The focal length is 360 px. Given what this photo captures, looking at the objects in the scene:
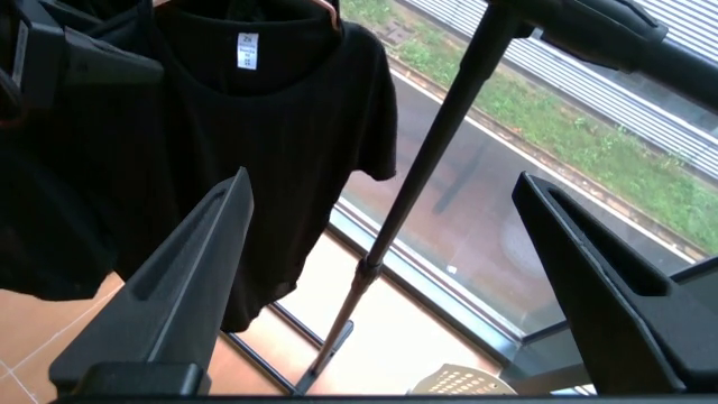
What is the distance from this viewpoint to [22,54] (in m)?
0.153

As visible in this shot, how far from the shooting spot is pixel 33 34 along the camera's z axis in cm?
14.9

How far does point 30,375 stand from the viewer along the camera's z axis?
1.013 m

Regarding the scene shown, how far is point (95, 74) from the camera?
19.0 centimetres

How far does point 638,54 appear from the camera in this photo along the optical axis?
0.489 feet

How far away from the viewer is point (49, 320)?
43.05 inches

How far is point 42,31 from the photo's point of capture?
151 millimetres
